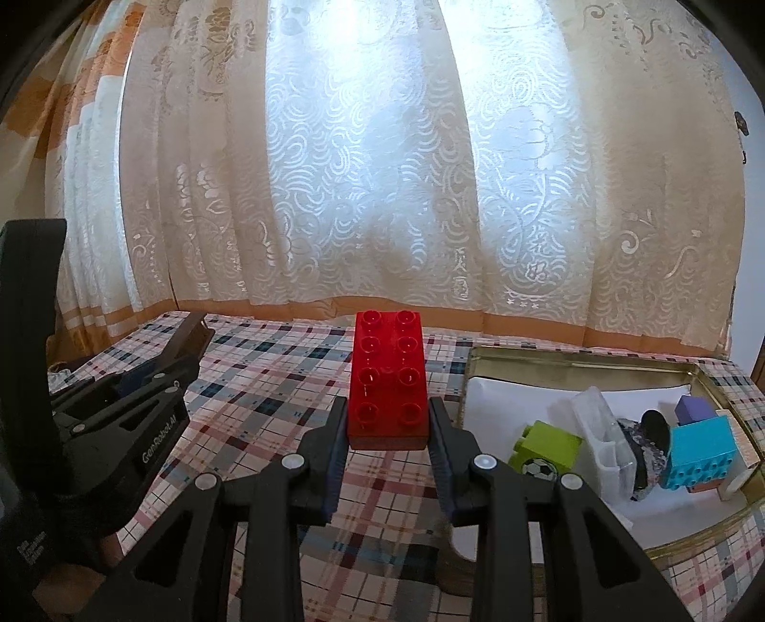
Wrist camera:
### Could you tell me the width of the red plastic brick seen at [388, 392]?
[A] 1 centimeter
[B] 3 centimeters
B

### How long would a straight line from the checked cloth seen at [269, 383] to the gold tray seen at [538, 368] be?
[A] 96 centimeters
[B] 27 centimeters
[C] 181 centimeters
[D] 51 centimeters
B

### Which of these is closer to the viewer: the red plastic brick seen at [388, 392] or the checked cloth?
[A] the red plastic brick
[B] the checked cloth
A

### How far off is the gold tray from whoever took this picture?
[A] 17 centimeters
[B] 25 centimeters
B

